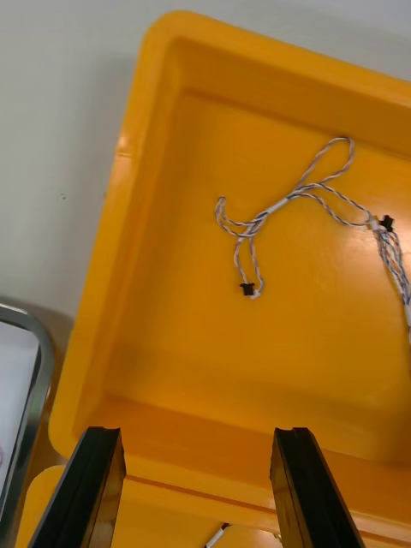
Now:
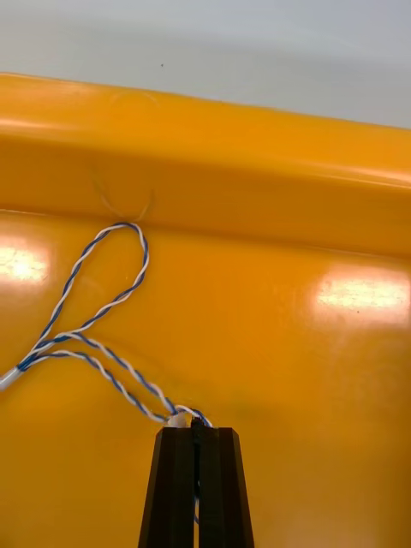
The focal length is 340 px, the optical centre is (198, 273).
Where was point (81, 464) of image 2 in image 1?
[305, 247]
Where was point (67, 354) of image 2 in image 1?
[308, 195]
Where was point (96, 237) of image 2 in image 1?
[329, 142]
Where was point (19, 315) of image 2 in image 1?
[288, 174]
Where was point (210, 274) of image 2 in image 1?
[379, 169]
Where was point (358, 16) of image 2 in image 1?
out of view
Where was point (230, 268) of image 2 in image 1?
[389, 168]
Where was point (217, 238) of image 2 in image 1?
[385, 152]
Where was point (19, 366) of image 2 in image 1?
[287, 197]
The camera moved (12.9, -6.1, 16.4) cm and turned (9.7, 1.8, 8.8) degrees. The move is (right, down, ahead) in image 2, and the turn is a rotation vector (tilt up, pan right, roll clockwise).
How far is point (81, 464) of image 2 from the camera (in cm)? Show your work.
Same point in image 1: (305, 247)
Lens distortion: small
Corrected for the turn = (305, 247) rotated by (-9.7, -1.8, -8.8) degrees = (292, 289)
Disparity in x = 292 - 81 = 211 px
Pixels from centre = 292 - 198 = 94 px
Depth = (focal length * move right - pixels from centre * move ahead) / disparity = (340 * 12.9 - 94 * 16.4) / 211 = (4386 - 1541.6) / 211 = 2844.4 / 211 = 13.5 cm
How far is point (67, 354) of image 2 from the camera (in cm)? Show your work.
Same point in image 1: (308, 195)
Lens distortion: small
Corrected for the turn = (308, 195) rotated by (-9.7, -1.8, -8.8) degrees = (285, 240)
Disparity in x = 285 - 67 = 218 px
Pixels from centre = 285 - 198 = 87 px
Depth = (focal length * move right - pixels from centre * move ahead) / disparity = (340 * 12.9 - 87 * 16.4) / 218 = (4386 - 1426.8) / 218 = 2959.2 / 218 = 13.6 cm
